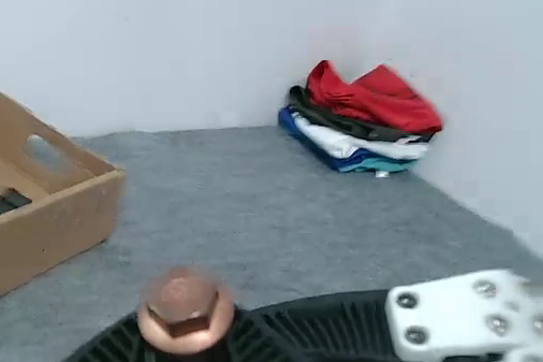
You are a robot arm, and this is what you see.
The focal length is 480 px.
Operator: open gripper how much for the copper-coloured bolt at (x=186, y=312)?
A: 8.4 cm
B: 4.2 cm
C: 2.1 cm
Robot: C: 2.1 cm
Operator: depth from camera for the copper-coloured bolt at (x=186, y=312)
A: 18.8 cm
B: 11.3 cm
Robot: B: 11.3 cm
